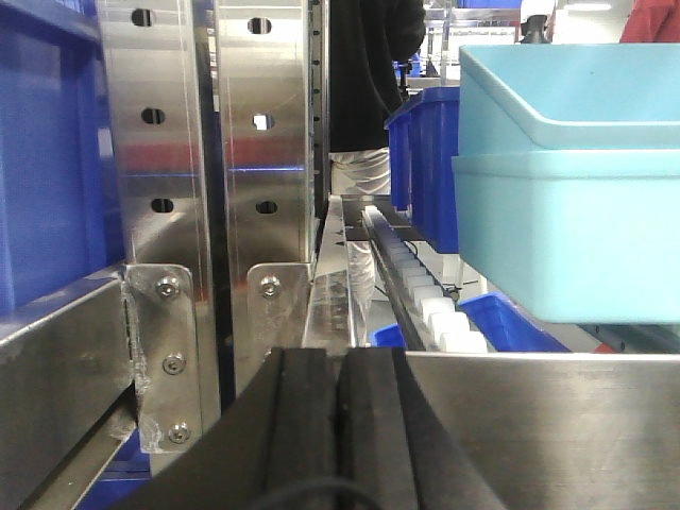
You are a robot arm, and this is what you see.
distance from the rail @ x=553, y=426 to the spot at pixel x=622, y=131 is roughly 15 centimeters
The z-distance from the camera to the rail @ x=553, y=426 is 21 centimeters.
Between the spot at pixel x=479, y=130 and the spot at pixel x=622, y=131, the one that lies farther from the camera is the spot at pixel x=479, y=130.
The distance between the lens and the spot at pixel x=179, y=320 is 31 centimeters.
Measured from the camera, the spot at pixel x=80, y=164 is 32 centimeters away.
